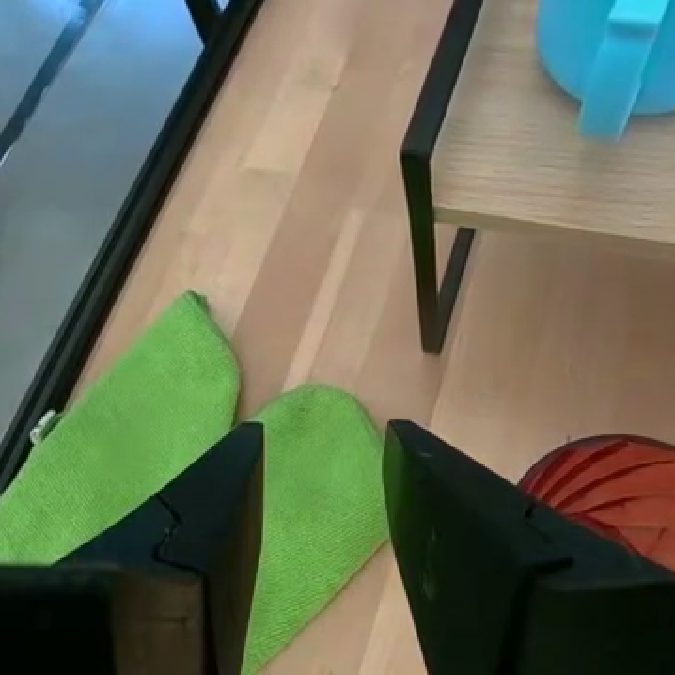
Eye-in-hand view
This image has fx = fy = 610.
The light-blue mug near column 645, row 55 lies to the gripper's right.
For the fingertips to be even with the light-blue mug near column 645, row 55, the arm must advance ten centimetres.
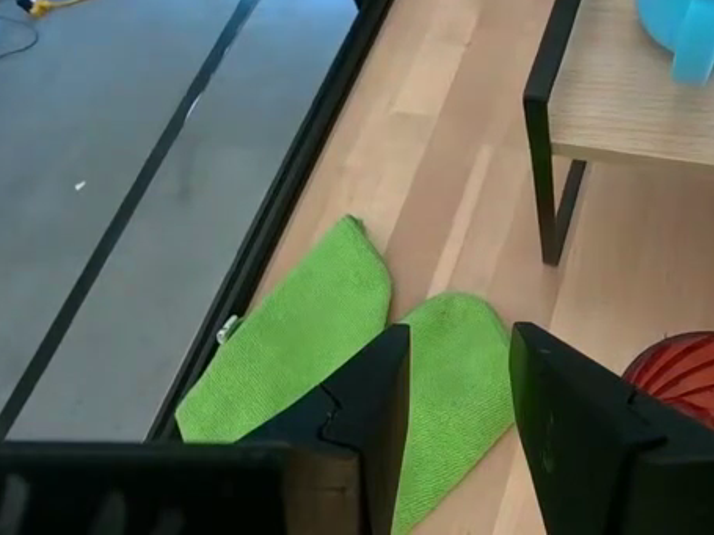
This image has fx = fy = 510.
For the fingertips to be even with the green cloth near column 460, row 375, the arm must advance twenty-one centimetres.
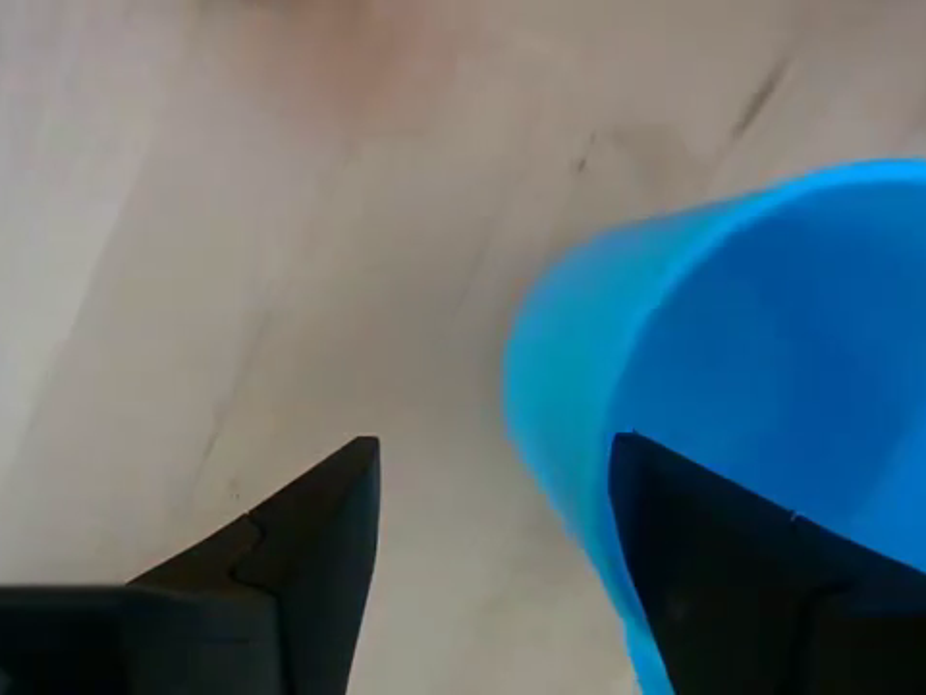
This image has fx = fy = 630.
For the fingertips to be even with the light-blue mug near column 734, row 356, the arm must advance seven centimetres.
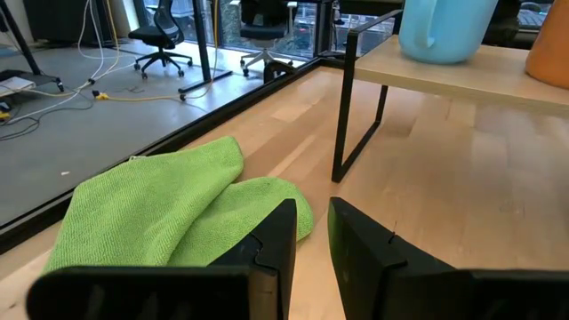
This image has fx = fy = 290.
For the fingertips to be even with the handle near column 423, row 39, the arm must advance twenty centimetres.
